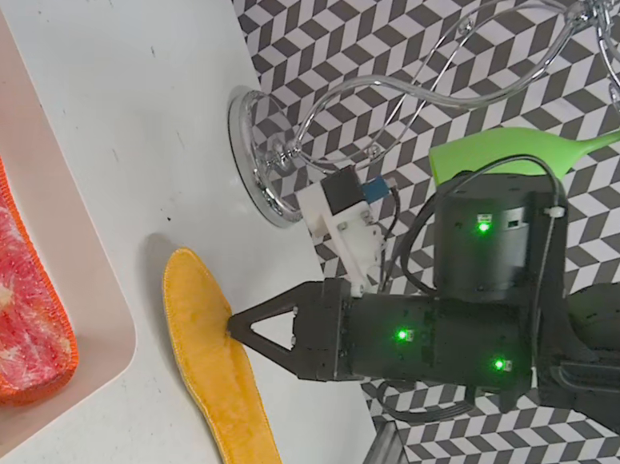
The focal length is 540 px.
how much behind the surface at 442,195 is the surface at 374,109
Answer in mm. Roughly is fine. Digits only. 410
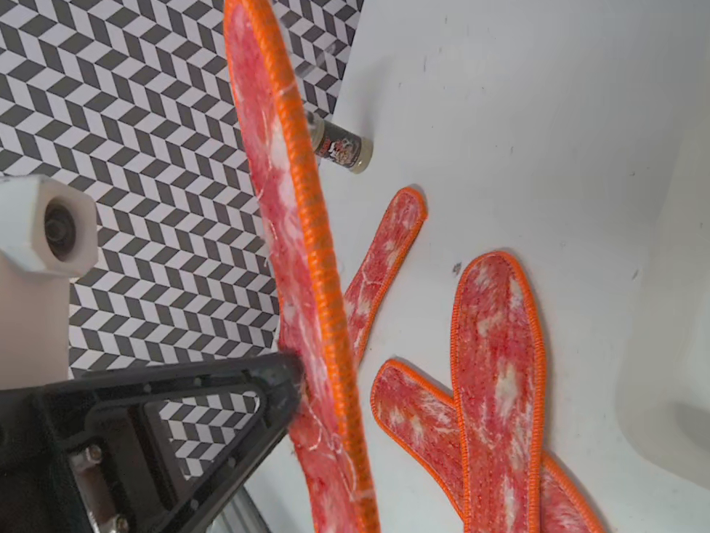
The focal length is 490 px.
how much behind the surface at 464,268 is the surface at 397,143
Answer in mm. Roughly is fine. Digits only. 114
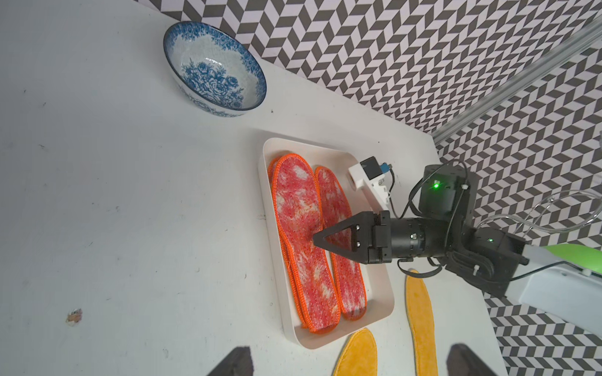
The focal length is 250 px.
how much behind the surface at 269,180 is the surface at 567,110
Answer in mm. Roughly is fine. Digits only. 168
